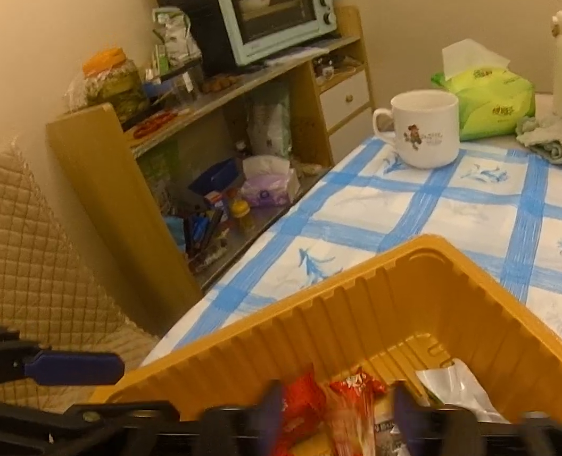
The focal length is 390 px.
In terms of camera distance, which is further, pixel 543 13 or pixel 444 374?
pixel 543 13

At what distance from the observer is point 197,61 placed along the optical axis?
92.6cm

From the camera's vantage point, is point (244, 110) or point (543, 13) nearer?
point (543, 13)

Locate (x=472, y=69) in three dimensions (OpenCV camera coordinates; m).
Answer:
(0.261, -0.238, 0.493)

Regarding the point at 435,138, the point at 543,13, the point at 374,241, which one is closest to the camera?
the point at 374,241

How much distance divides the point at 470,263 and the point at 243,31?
0.924 metres

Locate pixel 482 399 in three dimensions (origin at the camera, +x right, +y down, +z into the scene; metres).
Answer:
(0.117, 0.099, 0.195)

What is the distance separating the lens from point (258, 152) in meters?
1.226

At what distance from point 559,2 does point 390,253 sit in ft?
3.363

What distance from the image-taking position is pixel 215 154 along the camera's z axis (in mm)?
1314

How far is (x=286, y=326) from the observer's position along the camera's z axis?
247mm

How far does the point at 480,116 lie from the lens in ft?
1.584

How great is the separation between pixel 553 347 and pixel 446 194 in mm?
267

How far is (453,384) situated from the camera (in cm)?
20.7

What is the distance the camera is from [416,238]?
264 millimetres

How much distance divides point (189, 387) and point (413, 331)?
0.538ft

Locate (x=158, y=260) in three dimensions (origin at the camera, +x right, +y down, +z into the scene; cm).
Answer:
(-28.4, 6.8, 89.2)

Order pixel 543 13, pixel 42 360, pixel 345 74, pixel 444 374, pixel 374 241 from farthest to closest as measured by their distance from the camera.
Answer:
pixel 345 74 > pixel 543 13 > pixel 374 241 > pixel 444 374 > pixel 42 360

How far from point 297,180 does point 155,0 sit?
719mm

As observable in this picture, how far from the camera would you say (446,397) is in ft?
0.659

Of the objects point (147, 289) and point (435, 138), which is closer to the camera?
point (435, 138)

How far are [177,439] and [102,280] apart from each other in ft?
3.734

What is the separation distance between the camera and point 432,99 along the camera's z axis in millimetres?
460
